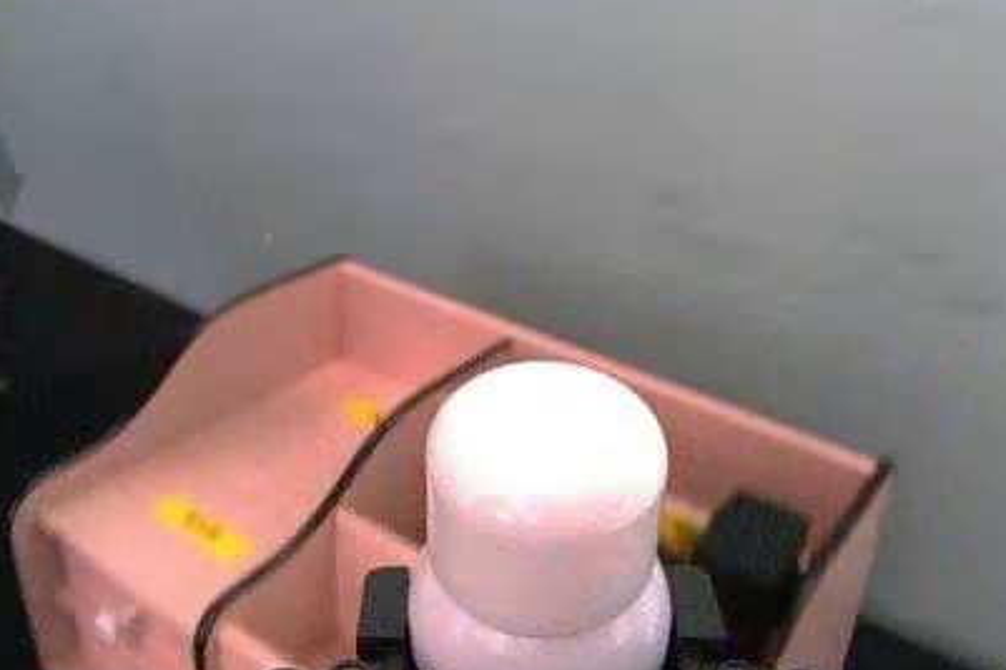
checking depth order, the storage box or the white bottle nearer the camera? -> The white bottle is in front.
What distance is there between the storage box at <199, 555> and the white bottle at <538, 600> (cm)? -> It comes to 27.8 centimetres.
the cap at <550, 455> how wide
In cm, please. -> Something like 3.1 centimetres.
